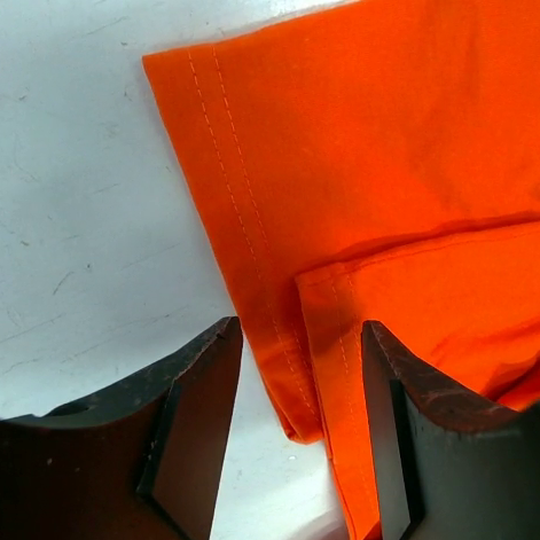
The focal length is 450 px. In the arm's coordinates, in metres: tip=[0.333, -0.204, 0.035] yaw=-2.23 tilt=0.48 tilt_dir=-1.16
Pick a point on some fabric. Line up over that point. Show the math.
Fabric: at (460, 172)
Going straight down, the gripper lands at: (291, 307)
Gap right in the picture ≈ 0.059 m
Gap up in the picture ≈ 0.047 m
Picture right, in the arm's axes = (cos(yaw), sin(yaw)) = (cos(-2.23), sin(-2.23)) = (-0.612, -0.790)
Picture up, in the arm's axes = (-sin(yaw), cos(yaw)) = (0.790, -0.612)
Move = gap right · picture right + gap up · picture up = 0.059 · (-0.612, -0.790) + 0.047 · (0.790, -0.612) = (0.001, -0.075) m
New position = tip + move = (0.333, -0.204) + (0.001, -0.075) = (0.334, -0.279) m
Length of the move = √(0.001² + (-0.075)²) = 0.075 m
Lined up before moving (within 0.02 m)? 0.075 ≥ 0.02, so no
